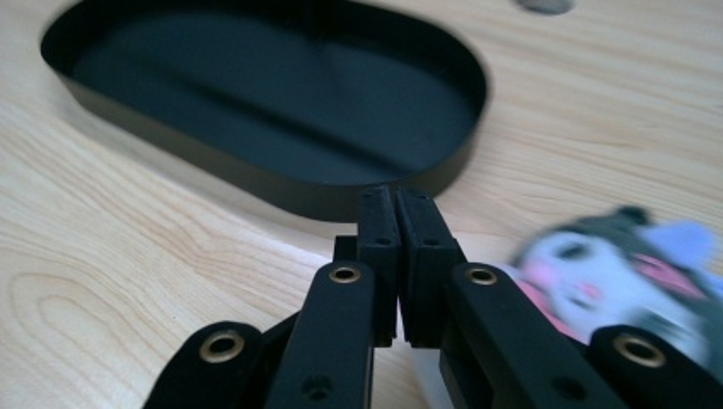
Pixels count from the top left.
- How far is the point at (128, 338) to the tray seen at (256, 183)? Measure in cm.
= 8.5
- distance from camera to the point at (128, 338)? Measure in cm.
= 15.3
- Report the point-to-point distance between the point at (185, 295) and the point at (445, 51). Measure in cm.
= 20.5
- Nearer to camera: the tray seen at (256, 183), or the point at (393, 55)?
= tray seen at (256, 183)
